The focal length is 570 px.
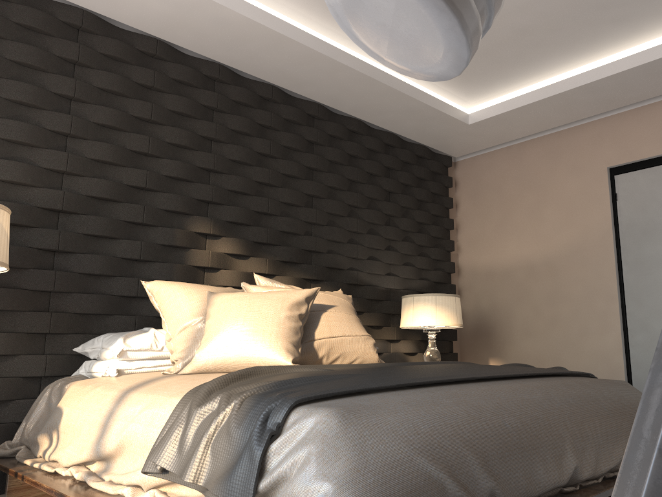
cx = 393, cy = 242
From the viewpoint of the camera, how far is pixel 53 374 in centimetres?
268

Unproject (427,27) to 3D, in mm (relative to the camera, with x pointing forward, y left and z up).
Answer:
(206, -12, 78)

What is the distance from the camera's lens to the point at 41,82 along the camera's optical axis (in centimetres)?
284

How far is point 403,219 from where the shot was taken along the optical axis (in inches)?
185

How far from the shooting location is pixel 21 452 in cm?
237

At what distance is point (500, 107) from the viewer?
14.4 ft

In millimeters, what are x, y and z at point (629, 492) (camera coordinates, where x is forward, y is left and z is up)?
(194, -81, -85)

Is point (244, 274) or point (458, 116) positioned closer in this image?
point (244, 274)

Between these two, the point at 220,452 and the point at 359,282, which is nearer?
the point at 220,452

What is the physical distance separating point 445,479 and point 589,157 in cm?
373

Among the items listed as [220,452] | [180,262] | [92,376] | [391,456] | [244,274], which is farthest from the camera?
[244,274]

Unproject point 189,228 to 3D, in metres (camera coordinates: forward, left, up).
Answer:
(3.31, 1.19, 0.09)

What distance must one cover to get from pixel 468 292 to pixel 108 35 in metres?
3.43

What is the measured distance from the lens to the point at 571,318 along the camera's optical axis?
444 cm

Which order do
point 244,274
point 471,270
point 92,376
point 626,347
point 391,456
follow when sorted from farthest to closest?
point 471,270
point 626,347
point 244,274
point 92,376
point 391,456

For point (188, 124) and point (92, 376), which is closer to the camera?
point (92, 376)

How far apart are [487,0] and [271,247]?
361 cm

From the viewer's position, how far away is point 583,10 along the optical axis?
3.37 meters

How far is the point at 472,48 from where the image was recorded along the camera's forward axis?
0.69ft

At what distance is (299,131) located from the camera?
4027mm

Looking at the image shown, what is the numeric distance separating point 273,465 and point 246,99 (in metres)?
2.85

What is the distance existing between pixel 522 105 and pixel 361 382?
126 inches

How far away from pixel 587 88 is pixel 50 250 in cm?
345
